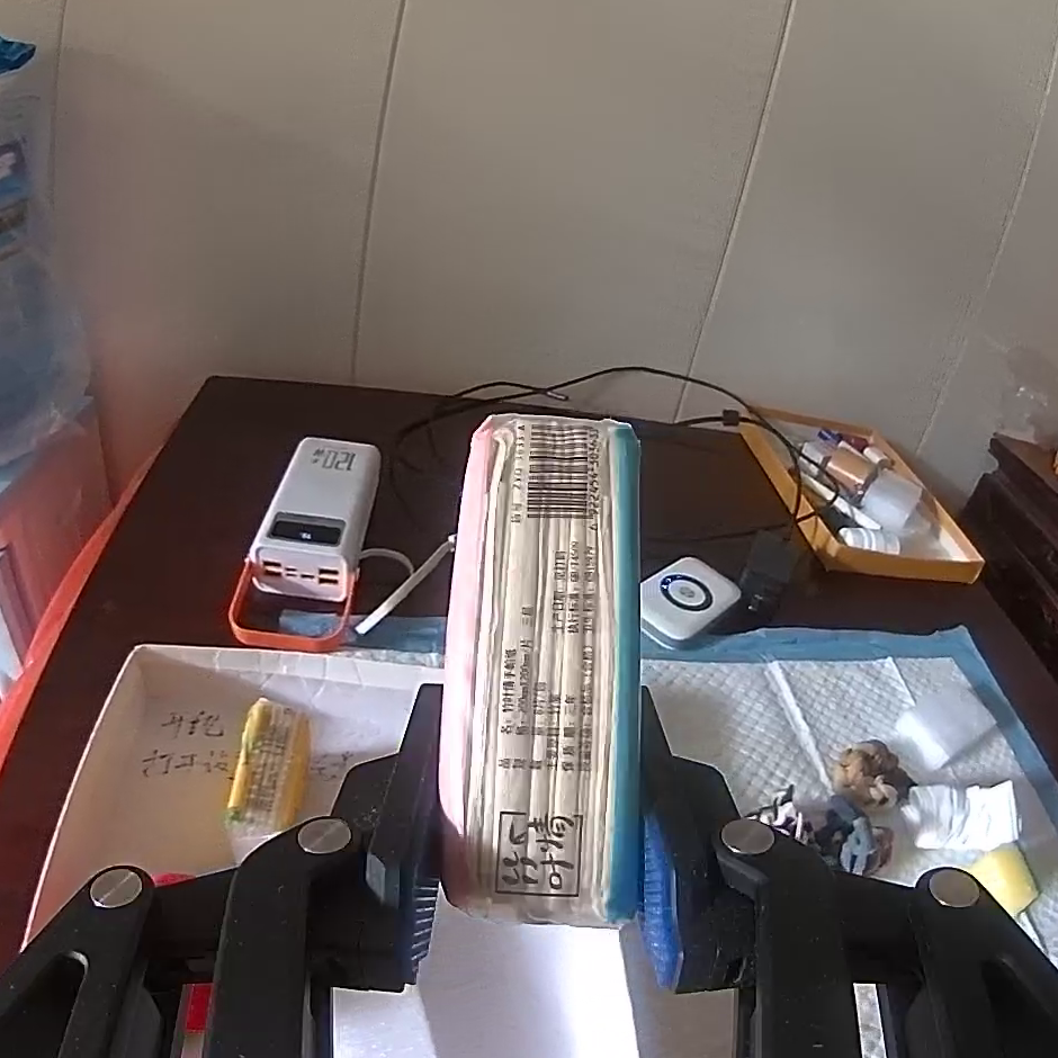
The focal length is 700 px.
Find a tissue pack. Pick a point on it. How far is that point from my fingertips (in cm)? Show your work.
Where the fingertips would meet: pixel (528, 725), depth ≈ 13.1 cm
Tissue pack: pixel (545, 675), depth ≈ 9.1 cm
Forward = object depth - fingertip depth = 9.1 - 13.1 = -4.0 cm
Right of the fingertips ≈ 0.2 cm
Down from the fingertips ≈ -1.7 cm
Total distance = √(forward² + right² + down²) = √((-4.0)² + 0.2² + (-1.7)²) = 4.4 cm
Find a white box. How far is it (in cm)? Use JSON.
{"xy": [111, 709], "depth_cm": 30.7}
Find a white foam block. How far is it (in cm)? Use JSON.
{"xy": [944, 737], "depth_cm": 42.3}
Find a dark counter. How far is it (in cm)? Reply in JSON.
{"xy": [179, 529], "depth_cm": 48.9}
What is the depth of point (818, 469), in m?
0.725
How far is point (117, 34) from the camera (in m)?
0.487
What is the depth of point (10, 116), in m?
0.401
